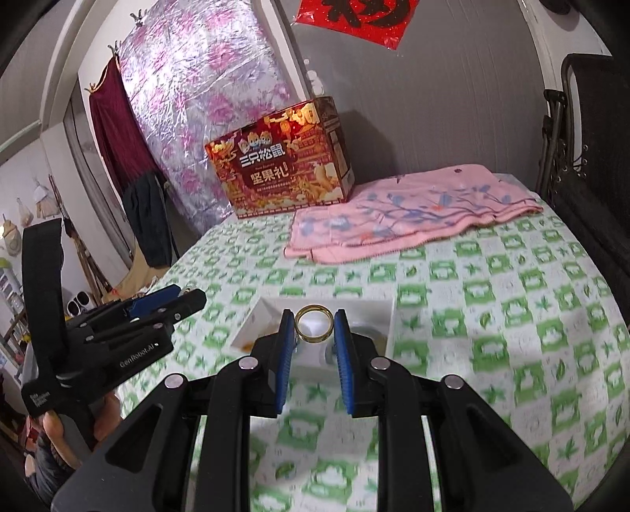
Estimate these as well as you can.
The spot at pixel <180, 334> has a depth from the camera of 0.377 m.
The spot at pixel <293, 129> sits 0.535 m from the camera.
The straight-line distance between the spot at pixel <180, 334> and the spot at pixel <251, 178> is 0.479 m.
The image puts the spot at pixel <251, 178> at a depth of 0.672 m.
